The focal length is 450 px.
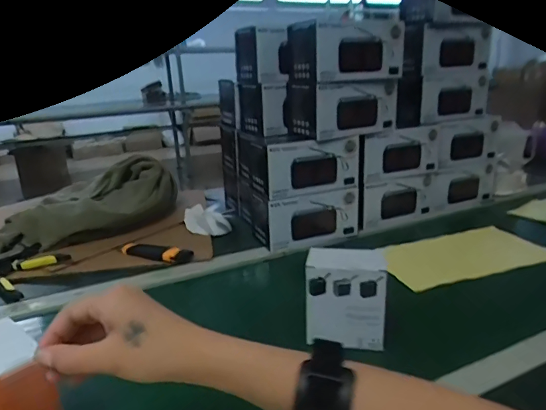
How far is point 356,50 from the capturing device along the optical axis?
79.4 centimetres

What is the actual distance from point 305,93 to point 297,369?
63.6 cm

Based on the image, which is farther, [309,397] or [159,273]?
[159,273]

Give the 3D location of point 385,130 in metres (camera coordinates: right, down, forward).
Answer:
(0.230, -0.152, 0.907)

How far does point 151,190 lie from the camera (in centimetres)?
99.4

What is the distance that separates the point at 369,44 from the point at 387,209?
34.6 cm

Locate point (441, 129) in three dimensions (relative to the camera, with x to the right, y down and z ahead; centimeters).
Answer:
(37.0, -16.5, 97.8)

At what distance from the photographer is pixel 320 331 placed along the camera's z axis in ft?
1.882

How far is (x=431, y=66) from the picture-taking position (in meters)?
0.960

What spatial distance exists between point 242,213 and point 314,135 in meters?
0.296

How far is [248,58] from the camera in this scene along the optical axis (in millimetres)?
880

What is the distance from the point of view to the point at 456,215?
1.102 metres

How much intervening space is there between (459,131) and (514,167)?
0.936ft

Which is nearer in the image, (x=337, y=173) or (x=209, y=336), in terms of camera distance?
(x=209, y=336)

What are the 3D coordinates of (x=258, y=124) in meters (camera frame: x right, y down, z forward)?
(-0.029, -0.163, 0.901)

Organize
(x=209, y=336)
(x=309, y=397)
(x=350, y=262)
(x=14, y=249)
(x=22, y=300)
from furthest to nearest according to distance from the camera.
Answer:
(x=14, y=249) > (x=22, y=300) > (x=350, y=262) > (x=209, y=336) > (x=309, y=397)

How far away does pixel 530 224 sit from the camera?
3.469 ft

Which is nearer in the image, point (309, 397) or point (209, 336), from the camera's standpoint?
point (309, 397)

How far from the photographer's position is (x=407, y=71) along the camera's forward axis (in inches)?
39.74

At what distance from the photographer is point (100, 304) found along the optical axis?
31.5 centimetres

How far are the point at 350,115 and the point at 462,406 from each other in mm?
673

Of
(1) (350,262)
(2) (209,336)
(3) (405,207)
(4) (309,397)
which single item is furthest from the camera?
(3) (405,207)

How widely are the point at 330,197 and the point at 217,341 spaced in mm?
603
